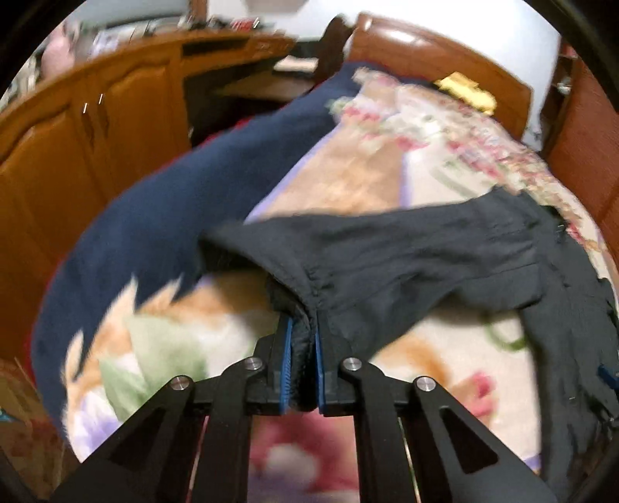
The real-world distance between the navy sheet located at (127, 232) and the spot at (164, 192) is approximately 60 millimeters.
From the camera's viewpoint, the closer of the spot at (164, 192) and the navy sheet located at (127, 232) is the navy sheet located at (127, 232).
The camera is separated from the spot at (457, 235) by 208 millimeters.
The z-distance from the camera to the spot at (287, 461) is 97 millimeters.
